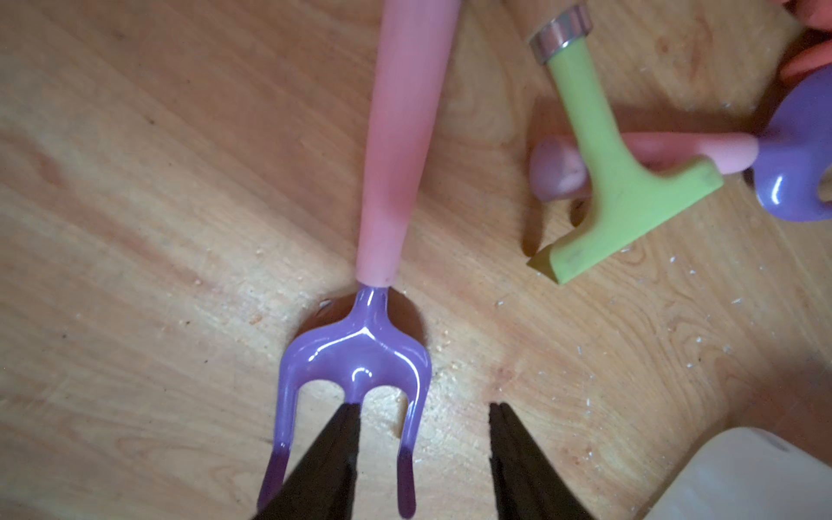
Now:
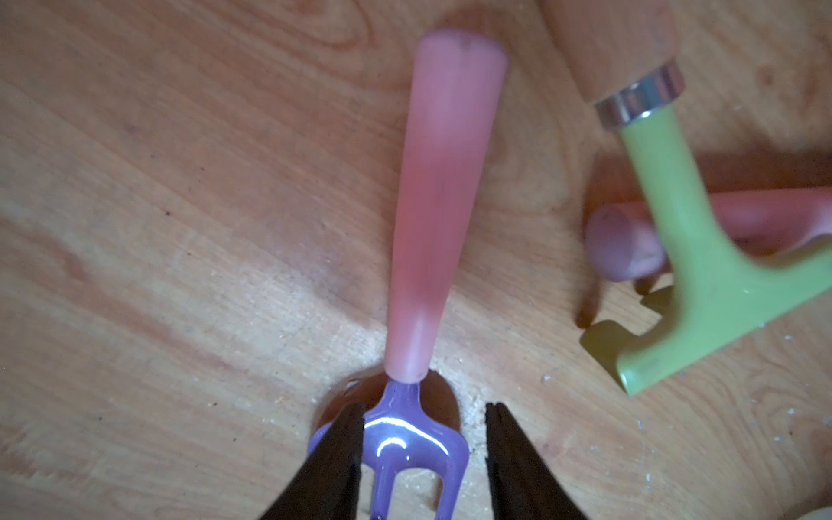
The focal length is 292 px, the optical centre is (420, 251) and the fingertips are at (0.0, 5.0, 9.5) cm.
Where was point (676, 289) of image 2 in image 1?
[593, 196]
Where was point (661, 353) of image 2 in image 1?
[583, 244]
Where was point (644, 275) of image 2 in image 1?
[572, 192]
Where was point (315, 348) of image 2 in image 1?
[290, 266]
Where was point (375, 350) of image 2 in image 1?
[347, 271]
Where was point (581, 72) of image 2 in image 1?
[517, 11]
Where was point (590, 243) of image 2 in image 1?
[532, 172]
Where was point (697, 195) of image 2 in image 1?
[607, 118]
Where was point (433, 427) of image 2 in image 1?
[399, 339]
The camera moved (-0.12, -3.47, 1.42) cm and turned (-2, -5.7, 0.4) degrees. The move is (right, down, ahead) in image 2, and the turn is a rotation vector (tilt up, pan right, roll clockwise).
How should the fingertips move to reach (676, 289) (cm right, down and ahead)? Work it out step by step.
Same point in image 1: (593, 196)
Lens distortion: small
With the camera's turn undone = (593, 196) rotated by (2, 5.7, -0.4) degrees = (636, 180)
Disparity in y = 180 − 289 = -109 px
Pixels from centre = 180 − 251 = -71 px
Depth = (focal length × move down − pixels from centre × move ahead) / disparity = (292 × (-3.47) − (-71) × 1.42) / (-109) = (-1013.24 − (-100.82)) / (-109) = -912.42 / (-109) = 8.4 cm
Right of the camera = (x − centre x) × depth / focal length = (676 − 420) × 8.4 / 292 = 7.4 cm
Down from the camera = (y − centre y) × depth / focal length = (289 − 251) × 8.4 / 292 = 1.1 cm
Offset = (right, down, depth) − fingertips = (7.4, 1.1, 8.4) − (0.0, 5.0, 9.5) = (7.4, -3.9, -1.1) cm
Between the fingers? no
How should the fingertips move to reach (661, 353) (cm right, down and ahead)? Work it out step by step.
Same point in image 1: (583, 244)
Lens distortion: small
With the camera's turn undone = (583, 244) rotated by (2, 5.7, -0.4) degrees = (624, 232)
Disparity in y = 232 − 353 = -121 px
Pixels from centre = 232 − 251 = -19 px
Depth = (focal length × move down − pixels from centre × move ahead) / disparity = (292 × (-3.47) − (-19) × 1.42) / (-121) = (-1013.24 − (-26.98)) / (-121) = -986.26 / (-121) = 8.2 cm
Right of the camera = (x − centre x) × depth / focal length = (661 − 420) × 8.2 / 292 = 6.8 cm
Down from the camera = (y − centre y) × depth / focal length = (353 − 251) × 8.2 / 292 = 2.9 cm
Offset = (right, down, depth) − fingertips = (6.8, 2.9, 8.2) − (0.0, 5.0, 9.5) = (6.8, -2.1, -1.3) cm
Between the fingers? no
